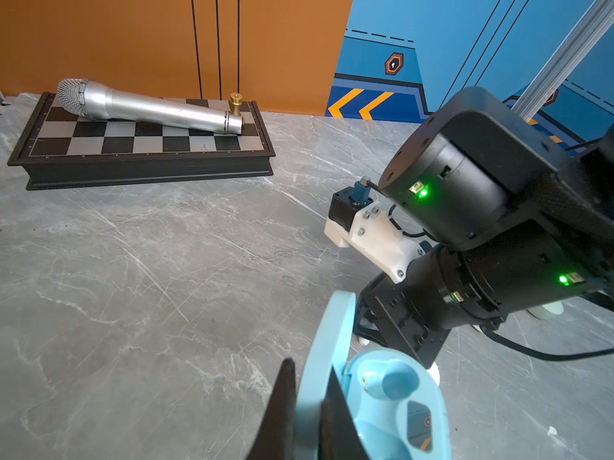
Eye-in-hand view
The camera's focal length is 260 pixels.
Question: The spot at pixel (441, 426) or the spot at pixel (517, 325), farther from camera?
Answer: The spot at pixel (517, 325).

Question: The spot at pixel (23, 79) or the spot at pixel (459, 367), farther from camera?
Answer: The spot at pixel (23, 79).

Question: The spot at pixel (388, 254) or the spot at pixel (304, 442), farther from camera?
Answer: The spot at pixel (388, 254).

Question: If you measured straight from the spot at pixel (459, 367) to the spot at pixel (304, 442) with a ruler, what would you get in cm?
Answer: About 30.9 centimetres.

